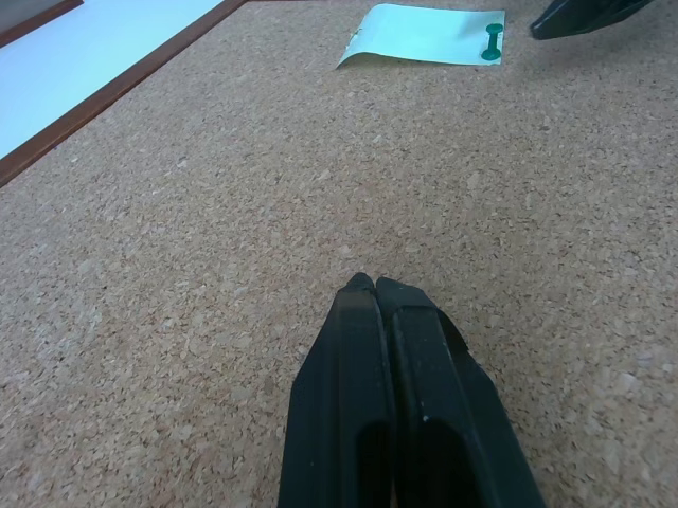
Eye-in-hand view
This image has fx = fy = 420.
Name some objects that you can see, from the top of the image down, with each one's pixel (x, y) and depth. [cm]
1. green sticky note: [422, 34], 19.9 cm
2. green push pin: [492, 53], 17.6 cm

